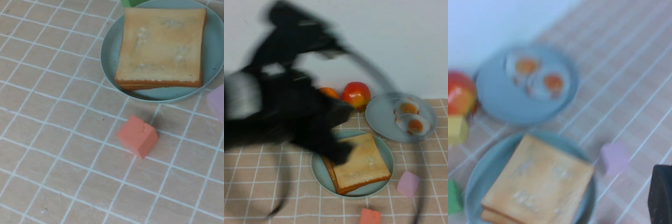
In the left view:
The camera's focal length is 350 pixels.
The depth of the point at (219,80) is 478 millimetres.
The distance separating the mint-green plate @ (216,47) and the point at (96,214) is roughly 284 millimetres.
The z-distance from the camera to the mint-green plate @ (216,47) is 501 millimetres.
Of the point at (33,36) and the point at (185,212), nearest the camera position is the point at (185,212).
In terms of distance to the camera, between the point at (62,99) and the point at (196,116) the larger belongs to the point at (62,99).
